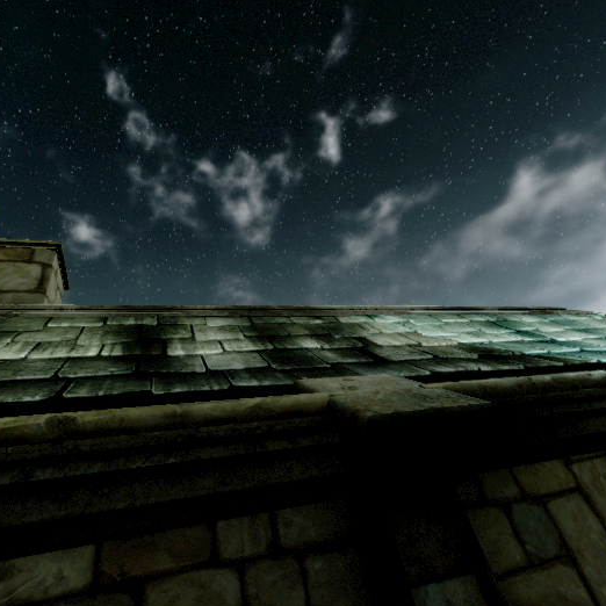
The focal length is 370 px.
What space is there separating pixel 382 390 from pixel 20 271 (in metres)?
3.85

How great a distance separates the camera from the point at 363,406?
166 cm

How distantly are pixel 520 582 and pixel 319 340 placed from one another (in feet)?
6.58

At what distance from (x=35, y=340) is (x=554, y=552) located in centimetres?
349

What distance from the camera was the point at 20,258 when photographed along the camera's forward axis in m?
3.79

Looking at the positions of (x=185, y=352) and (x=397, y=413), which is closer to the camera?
(x=397, y=413)

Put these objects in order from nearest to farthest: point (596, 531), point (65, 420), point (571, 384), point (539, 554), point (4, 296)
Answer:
point (65, 420) → point (539, 554) → point (596, 531) → point (571, 384) → point (4, 296)

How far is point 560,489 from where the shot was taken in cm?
222

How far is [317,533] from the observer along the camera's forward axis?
1.69 m

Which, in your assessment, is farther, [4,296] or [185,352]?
[4,296]

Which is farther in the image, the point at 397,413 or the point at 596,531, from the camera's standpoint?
the point at 596,531

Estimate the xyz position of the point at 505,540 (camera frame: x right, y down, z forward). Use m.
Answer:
(1.01, 1.19, 1.93)

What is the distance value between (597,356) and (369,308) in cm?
220

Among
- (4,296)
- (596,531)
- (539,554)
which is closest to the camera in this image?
(539,554)

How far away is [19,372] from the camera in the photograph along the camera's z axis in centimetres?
213

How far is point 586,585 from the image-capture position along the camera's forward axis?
6.33ft

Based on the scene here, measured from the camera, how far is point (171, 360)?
2544mm

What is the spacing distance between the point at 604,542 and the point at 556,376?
2.90 feet

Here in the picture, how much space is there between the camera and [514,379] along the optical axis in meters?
2.31

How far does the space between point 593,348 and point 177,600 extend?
4135 millimetres

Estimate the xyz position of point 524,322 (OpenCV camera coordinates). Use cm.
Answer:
(276, 24, 481)

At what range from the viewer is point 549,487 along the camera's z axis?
7.21 feet

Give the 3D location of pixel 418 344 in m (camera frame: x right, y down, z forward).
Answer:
(1.07, 0.39, 3.52)
